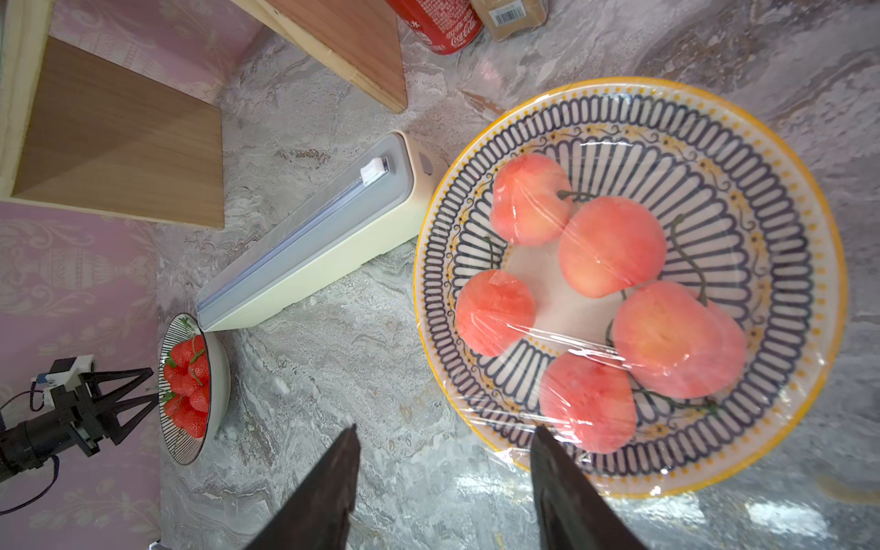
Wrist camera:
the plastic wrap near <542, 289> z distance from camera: 0.210 metres
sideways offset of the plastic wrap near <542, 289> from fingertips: right: 0.068 metres
